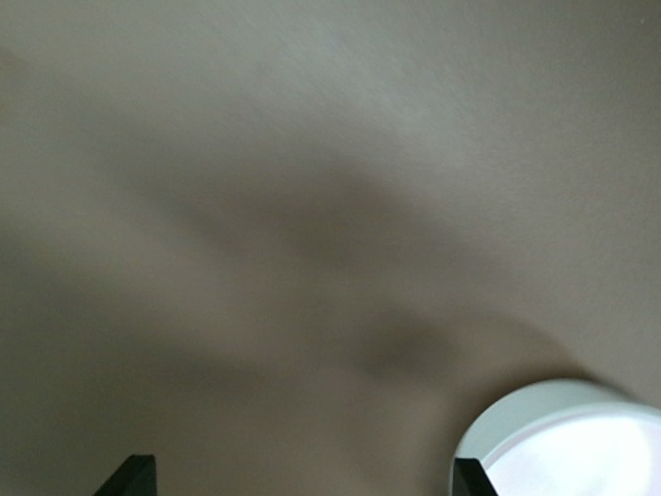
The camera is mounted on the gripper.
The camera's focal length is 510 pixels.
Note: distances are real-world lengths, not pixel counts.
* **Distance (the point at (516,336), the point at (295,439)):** 12.5 centimeters
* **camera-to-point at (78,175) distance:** 23.0 centimeters
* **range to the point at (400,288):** 24.1 centimeters
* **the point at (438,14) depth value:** 21.4 centimeters
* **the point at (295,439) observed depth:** 26.0 centimeters
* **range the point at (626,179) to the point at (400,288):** 11.4 centimeters
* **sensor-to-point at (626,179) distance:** 22.9 centimeters
